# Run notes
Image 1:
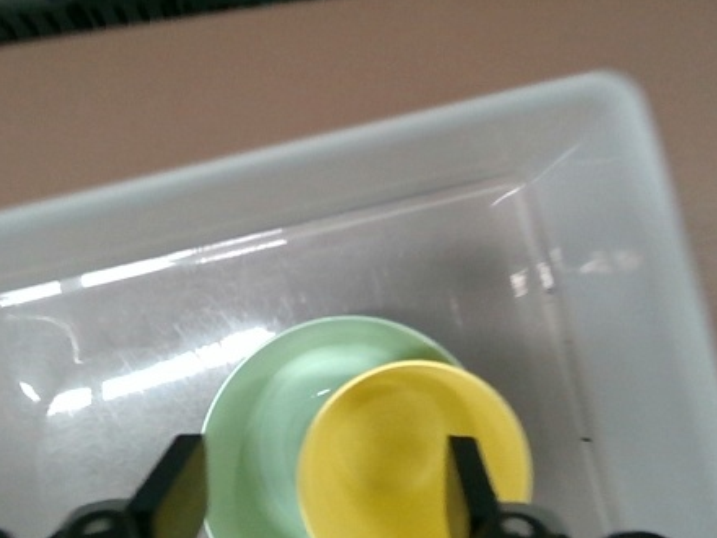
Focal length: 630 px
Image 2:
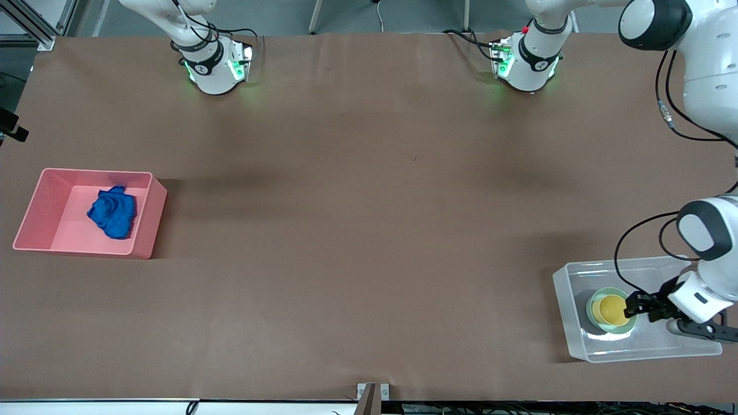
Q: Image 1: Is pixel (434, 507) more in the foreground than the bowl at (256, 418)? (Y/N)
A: Y.
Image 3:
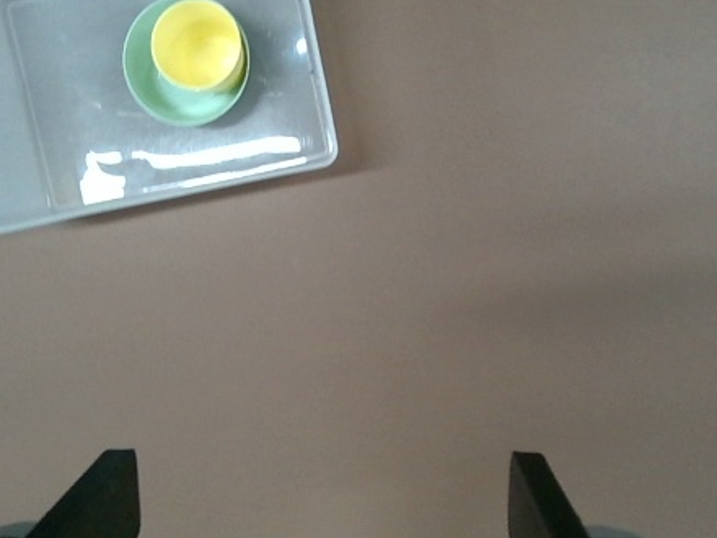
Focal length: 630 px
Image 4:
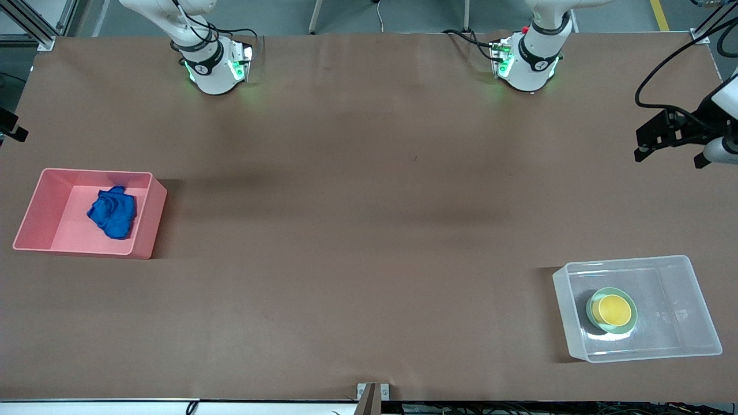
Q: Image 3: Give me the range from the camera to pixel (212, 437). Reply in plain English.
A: It's about 673 millimetres away.
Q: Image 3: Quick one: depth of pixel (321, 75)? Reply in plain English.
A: Around 537 millimetres.
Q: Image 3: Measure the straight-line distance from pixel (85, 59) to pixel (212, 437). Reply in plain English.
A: Somewhere around 409 millimetres.
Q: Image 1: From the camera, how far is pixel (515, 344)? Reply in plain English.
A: 302 millimetres.
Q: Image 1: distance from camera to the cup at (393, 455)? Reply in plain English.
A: Roughly 262 millimetres from the viewpoint.
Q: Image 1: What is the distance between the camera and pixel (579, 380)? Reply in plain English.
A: Estimated at 300 millimetres.
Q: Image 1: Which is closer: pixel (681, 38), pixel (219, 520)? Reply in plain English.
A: Pixel (219, 520) is in front.
